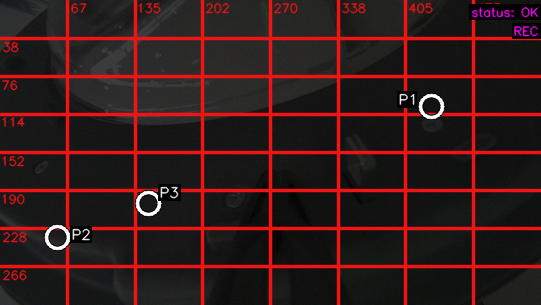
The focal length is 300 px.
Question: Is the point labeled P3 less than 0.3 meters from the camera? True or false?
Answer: True

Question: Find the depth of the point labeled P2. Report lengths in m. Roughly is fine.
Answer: 0.13 meters

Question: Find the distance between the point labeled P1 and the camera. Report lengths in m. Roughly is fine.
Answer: 0.13 meters

